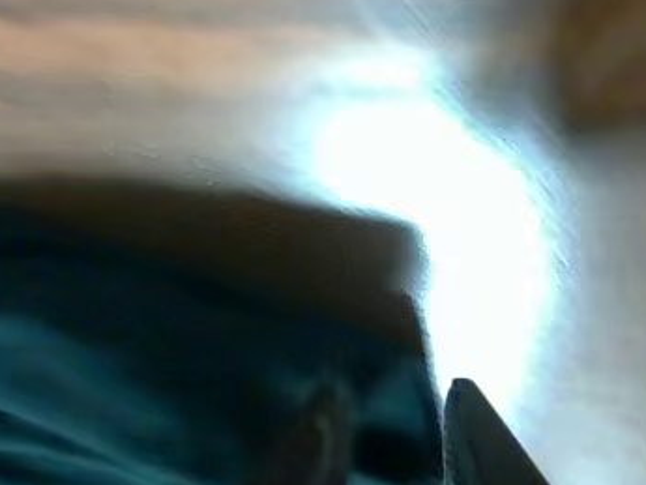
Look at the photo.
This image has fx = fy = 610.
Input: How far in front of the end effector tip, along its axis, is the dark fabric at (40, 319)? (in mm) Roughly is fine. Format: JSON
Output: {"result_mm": 49}
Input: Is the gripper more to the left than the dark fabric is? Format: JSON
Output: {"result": false}
